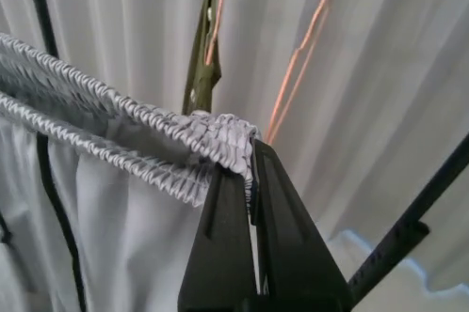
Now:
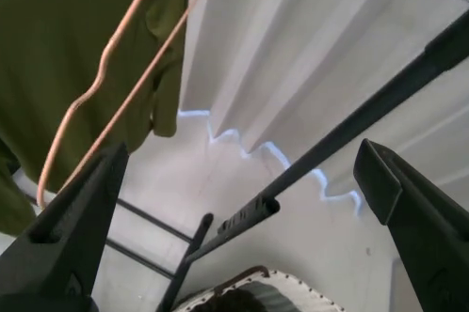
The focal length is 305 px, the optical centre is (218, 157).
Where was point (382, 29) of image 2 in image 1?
[451, 88]
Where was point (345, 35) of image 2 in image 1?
[414, 99]
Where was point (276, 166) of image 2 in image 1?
[359, 254]
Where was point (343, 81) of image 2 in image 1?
[421, 145]
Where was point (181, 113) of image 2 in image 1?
hidden
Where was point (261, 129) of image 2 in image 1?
[340, 210]
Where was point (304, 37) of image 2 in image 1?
[373, 108]
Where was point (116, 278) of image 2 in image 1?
out of view
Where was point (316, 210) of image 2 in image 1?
[423, 304]
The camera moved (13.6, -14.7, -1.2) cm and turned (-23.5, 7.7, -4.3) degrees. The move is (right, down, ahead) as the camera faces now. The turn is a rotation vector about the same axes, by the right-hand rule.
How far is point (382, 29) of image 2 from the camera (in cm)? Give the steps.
In image 1: (451, 88)
Lens distortion: small
Without the rotation = (451, 88) rotated by (23.5, -7.7, 4.3) degrees = (435, -31)
Parallax in y = -31 - 29 = -60 px
Pixels from centre = -31 - 157 = -188 px
Depth = (focal length * move down - pixels from centre * move ahead) / parallax = (305 * (-14.7) - (-188) * (-1.2)) / (-60) = (-4483.5 - 225.6) / (-60) = -4709.1 / (-60) = 78.5 cm
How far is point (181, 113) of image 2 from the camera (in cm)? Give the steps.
In image 1: hidden, so can't triangulate
Depth ~ 138.2 cm
